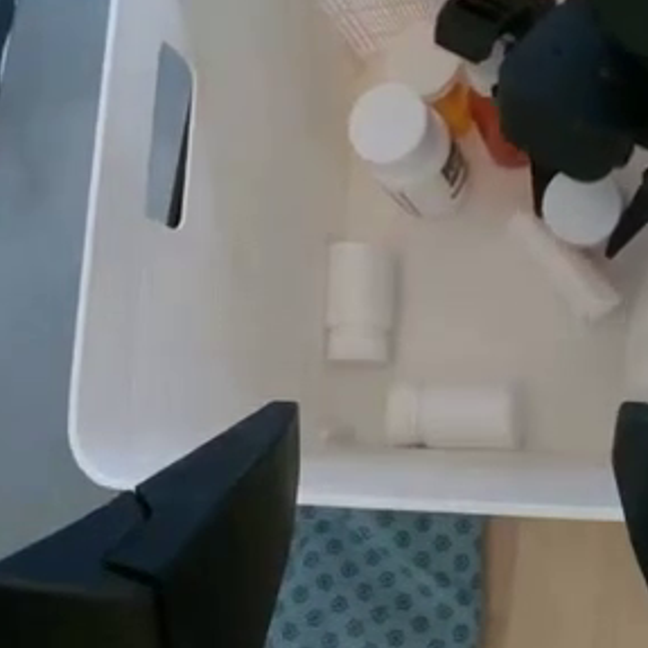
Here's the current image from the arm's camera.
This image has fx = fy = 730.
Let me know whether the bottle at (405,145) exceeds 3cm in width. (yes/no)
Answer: Yes
